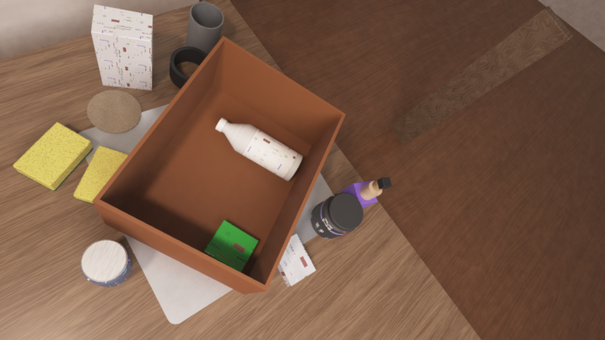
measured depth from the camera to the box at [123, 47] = 25.7 inches
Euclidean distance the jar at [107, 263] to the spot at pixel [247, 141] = 13.9 inches
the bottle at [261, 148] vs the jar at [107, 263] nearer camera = the jar
